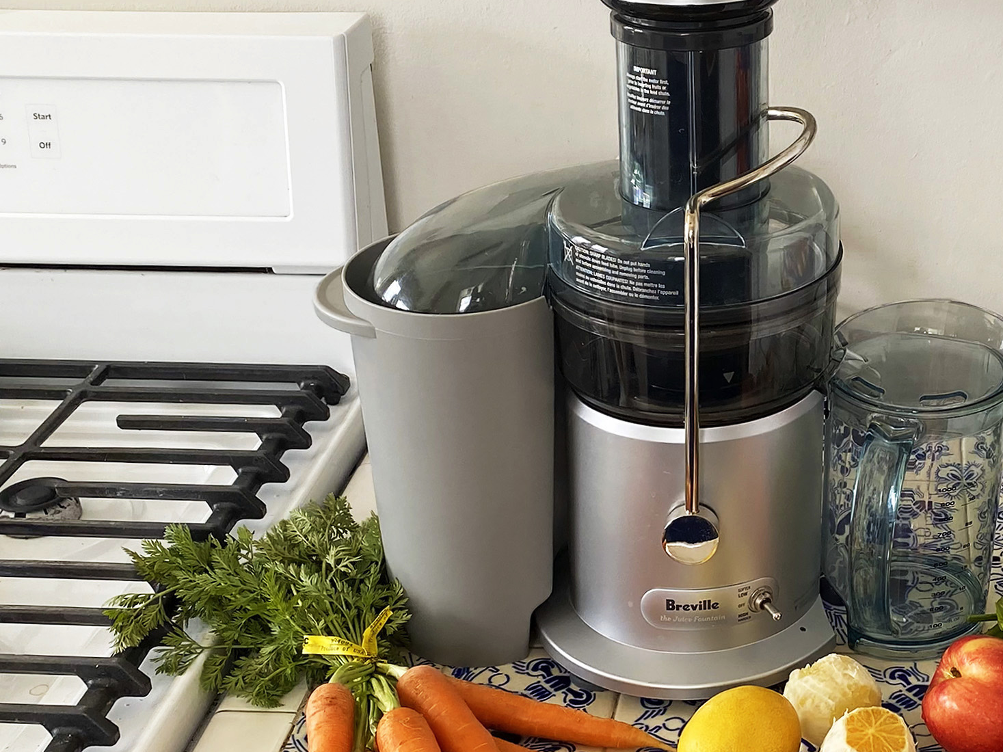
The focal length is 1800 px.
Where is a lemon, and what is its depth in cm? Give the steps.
Position in the image: (828, 693)
Opposite edges: (797, 709), (868, 673)
Apparent size = sqrt((868 - 797)^2 + (709 - 673)^2) = 80 px
Physical size ≈ 4.4 cm
Depth = focal length * physical size / apparent size = 1800 * 4.4 / 80 = 99.0 cm
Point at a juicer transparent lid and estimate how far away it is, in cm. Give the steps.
Position in the image: (603, 243)
Opposite edges: (377, 260), (837, 235)
Apparent size = sqrt((837 - 377)^2 + (260 - 235)^2) = 461 px
Physical size ≈ 25.2 cm
Depth = focal length * physical size / apparent size = 1800 * 25.2 / 461 = 98.4 cm
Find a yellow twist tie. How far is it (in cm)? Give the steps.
Position in the image: (349, 645)
Opposite edges: (303, 652), (379, 634)
Apparent size = sqrt((379 - 303)^2 + (652 - 634)^2) = 78 px
Physical size ≈ 4.3 cm
Depth = focal length * physical size / apparent size = 1800 * 4.3 / 78 = 99.2 cm
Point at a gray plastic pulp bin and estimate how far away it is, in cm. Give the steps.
Position in the image: (454, 459)
Opposite edges: (388, 238), (499, 660)
Apparent size = sqrt((499 - 388)^2 + (660 - 238)^2) = 436 px
Physical size ≈ 24.4 cm
Depth = focal length * physical size / apparent size = 1800 * 24.4 / 436 = 100.7 cm
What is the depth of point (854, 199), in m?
1.258
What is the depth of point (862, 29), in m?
1.202
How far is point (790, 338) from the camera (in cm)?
98.6
